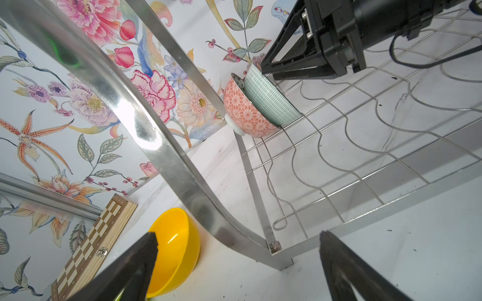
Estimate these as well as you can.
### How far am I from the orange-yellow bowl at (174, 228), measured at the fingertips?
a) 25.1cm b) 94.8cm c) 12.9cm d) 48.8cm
a

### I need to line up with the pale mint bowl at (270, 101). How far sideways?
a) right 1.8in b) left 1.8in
a

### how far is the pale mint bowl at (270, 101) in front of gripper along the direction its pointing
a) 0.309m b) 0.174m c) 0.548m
b

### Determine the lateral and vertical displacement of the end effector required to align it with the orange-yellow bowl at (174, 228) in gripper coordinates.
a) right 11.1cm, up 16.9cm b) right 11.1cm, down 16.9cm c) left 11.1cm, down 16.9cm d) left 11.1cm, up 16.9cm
c

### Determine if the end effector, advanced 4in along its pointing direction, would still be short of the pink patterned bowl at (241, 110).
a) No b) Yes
b

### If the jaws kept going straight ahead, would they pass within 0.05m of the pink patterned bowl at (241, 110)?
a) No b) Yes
b

